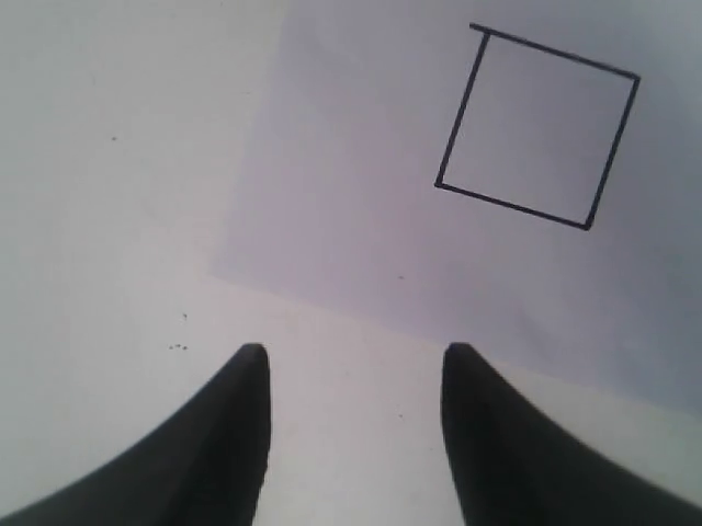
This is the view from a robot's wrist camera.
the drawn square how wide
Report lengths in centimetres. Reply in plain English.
Something like 8.1 cm.
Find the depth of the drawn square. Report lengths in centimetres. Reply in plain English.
27.3 cm or so.
